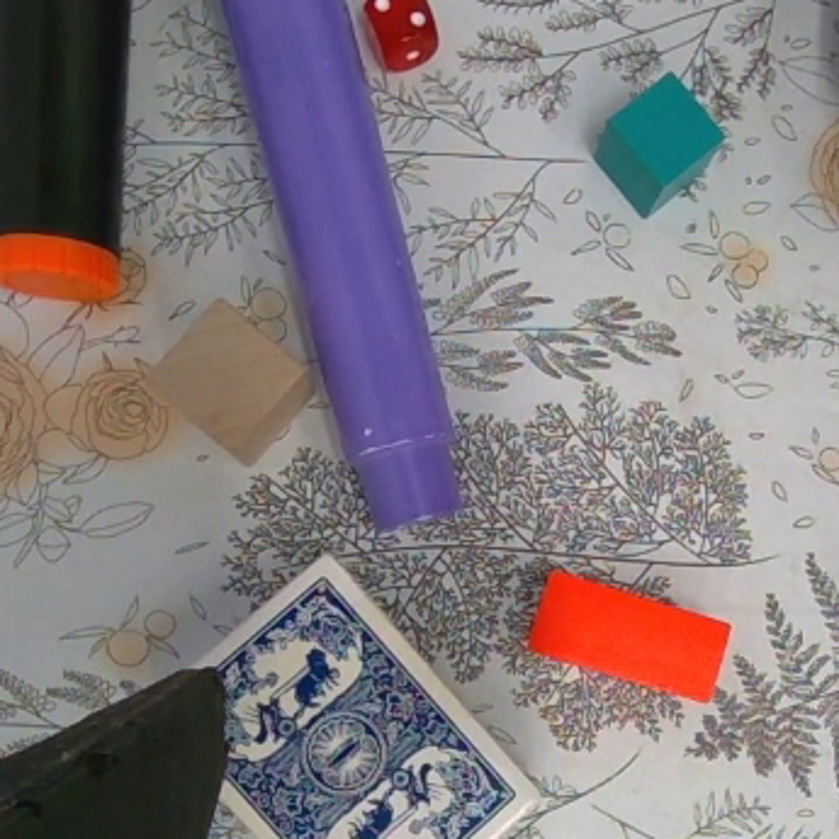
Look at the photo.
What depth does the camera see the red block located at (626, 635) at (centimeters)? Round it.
30 cm

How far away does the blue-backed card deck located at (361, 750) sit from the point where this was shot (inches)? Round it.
11 in

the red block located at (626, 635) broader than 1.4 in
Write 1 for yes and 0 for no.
0

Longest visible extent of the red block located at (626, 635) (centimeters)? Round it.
6 cm

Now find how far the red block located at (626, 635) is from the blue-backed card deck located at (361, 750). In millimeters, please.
79 mm

